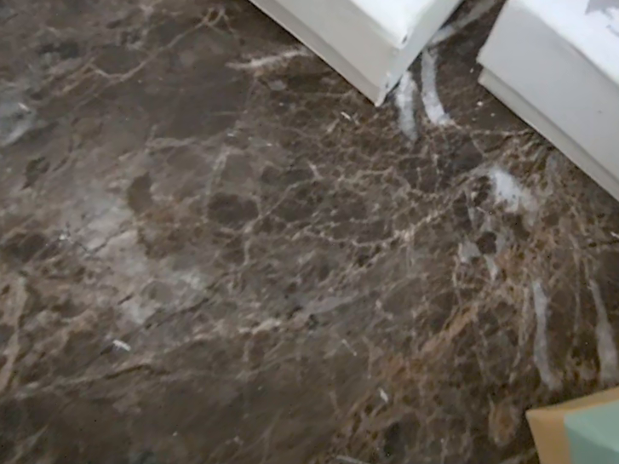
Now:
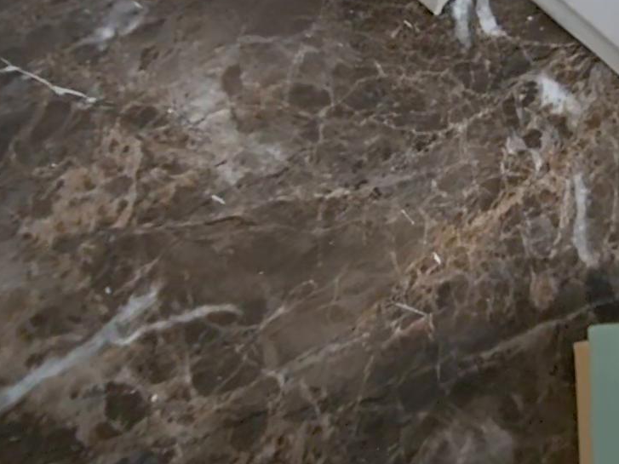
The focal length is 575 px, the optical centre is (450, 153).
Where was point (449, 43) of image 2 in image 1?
[392, 137]
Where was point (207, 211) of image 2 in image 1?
[108, 361]
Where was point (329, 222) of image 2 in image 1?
[257, 362]
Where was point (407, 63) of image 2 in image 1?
[346, 162]
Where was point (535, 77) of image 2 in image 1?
[487, 171]
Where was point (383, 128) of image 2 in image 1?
[319, 241]
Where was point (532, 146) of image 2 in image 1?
[486, 252]
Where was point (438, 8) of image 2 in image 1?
[379, 99]
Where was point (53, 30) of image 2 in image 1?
out of view
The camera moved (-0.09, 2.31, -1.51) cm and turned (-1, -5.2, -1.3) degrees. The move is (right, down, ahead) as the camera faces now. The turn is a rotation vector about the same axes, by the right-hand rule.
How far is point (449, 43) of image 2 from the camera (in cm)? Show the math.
In image 1: (392, 137)
Lens distortion: small, but non-square pixels can throw off triangulation
Estimated depth ≈ 16.8 cm
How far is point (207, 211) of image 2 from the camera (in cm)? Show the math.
In image 1: (108, 361)
Lens distortion: small, but non-square pixels can throw off triangulation
Estimated depth ≈ 13.9 cm
